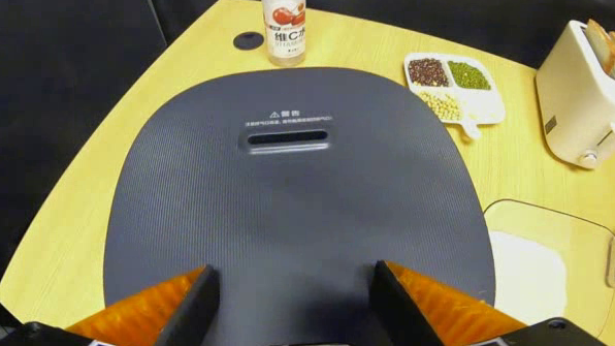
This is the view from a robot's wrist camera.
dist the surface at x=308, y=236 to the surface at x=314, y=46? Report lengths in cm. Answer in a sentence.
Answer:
From the surface at x=308, y=236 to the surface at x=314, y=46 it is 40.0 cm.
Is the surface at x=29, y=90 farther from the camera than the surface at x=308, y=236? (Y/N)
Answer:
Y
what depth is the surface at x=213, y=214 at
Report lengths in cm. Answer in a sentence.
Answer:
The range from the camera to the surface at x=213, y=214 is 16.3 cm.
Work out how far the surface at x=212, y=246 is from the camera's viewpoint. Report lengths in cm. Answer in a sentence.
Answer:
The camera sees the surface at x=212, y=246 at a depth of 15.5 cm.
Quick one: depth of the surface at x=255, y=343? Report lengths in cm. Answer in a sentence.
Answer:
From the lens, the surface at x=255, y=343 is about 13.3 cm away.
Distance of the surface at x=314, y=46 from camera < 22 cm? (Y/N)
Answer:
N
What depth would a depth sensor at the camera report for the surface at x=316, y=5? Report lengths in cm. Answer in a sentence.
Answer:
The surface at x=316, y=5 is at a depth of 59.3 cm.
